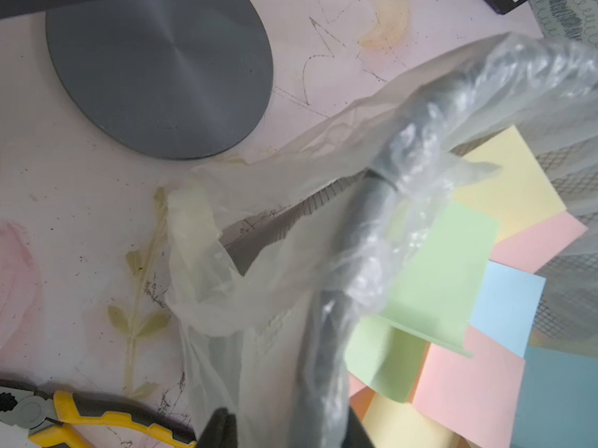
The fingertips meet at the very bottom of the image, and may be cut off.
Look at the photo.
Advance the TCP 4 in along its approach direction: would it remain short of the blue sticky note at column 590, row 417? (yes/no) no
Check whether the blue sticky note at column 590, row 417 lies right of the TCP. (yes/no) yes
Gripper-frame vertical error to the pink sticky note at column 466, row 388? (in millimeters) You'd move 63 mm down.
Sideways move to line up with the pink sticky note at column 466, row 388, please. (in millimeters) Just about 94 mm right.
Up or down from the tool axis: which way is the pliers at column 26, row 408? Go down.
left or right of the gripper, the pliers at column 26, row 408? Left, that's it.
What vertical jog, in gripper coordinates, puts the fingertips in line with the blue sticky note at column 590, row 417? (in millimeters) It's 84 mm down.
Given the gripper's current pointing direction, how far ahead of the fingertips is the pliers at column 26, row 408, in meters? That'd be 0.105 m.
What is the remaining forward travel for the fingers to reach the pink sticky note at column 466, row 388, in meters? Around 0.064 m forward.
